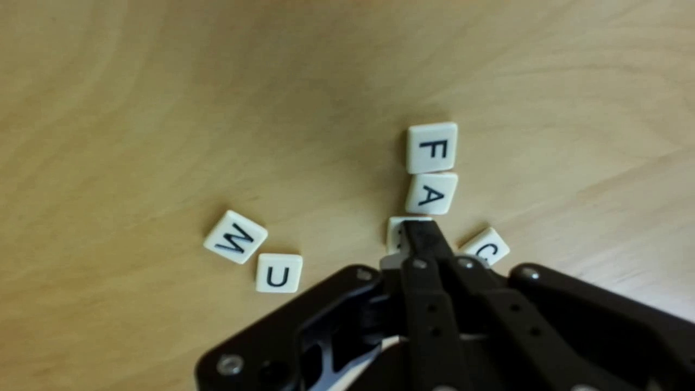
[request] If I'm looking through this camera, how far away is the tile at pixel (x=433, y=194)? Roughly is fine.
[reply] Approx. 16 centimetres.
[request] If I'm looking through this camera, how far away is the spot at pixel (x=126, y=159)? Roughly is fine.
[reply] Approx. 14 centimetres.
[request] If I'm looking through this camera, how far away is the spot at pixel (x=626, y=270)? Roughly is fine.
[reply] Approx. 22 centimetres.
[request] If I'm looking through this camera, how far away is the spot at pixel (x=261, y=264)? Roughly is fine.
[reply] Approx. 16 centimetres.
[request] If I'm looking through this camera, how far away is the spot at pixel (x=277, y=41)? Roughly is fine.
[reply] Approx. 13 centimetres.
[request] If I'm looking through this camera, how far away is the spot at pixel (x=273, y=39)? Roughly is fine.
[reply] Approx. 12 centimetres.
